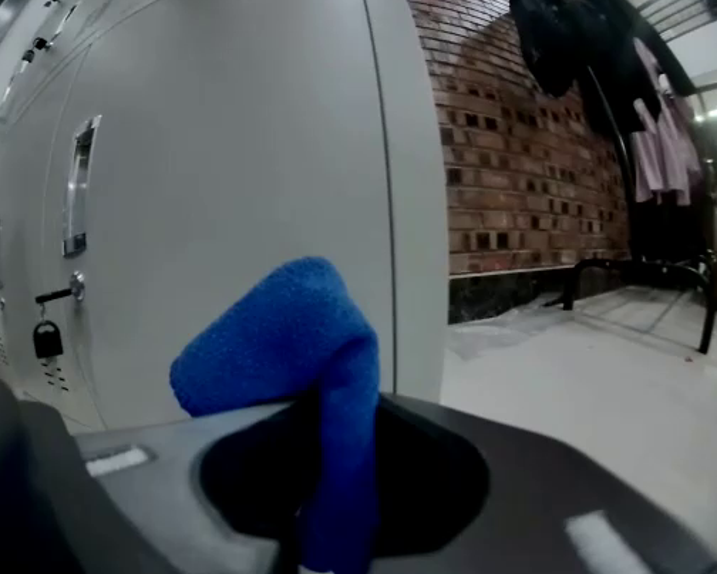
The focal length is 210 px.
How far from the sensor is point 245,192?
10.0cm

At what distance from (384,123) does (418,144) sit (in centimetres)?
2.2

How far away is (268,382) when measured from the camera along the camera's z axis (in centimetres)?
8.2

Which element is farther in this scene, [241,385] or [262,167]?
[262,167]

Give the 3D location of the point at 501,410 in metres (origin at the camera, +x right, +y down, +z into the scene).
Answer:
(0.204, 0.175, 0.251)

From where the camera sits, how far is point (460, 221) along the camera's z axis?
55.2cm

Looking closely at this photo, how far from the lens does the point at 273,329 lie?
0.284 ft

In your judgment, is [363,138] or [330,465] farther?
[363,138]

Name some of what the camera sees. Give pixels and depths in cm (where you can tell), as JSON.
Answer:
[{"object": "cloth", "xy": [306, 381], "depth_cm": 8.7}, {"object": "door", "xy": [234, 180], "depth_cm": 9.8}, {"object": "padlock", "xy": [47, 341]}, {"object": "brick wall", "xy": [534, 164], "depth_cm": 54.5}]

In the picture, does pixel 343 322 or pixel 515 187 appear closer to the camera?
pixel 343 322

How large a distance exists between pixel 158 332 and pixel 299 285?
0.10 m

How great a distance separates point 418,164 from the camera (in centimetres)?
10.9

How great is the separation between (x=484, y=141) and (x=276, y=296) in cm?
74.2

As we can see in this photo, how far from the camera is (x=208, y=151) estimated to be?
93 mm

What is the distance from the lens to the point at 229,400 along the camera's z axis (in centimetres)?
7.4

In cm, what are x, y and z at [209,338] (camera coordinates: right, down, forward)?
(-6.8, 2.4, 8.5)

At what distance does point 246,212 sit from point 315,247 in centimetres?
4.1

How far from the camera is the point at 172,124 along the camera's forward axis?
0.09 meters
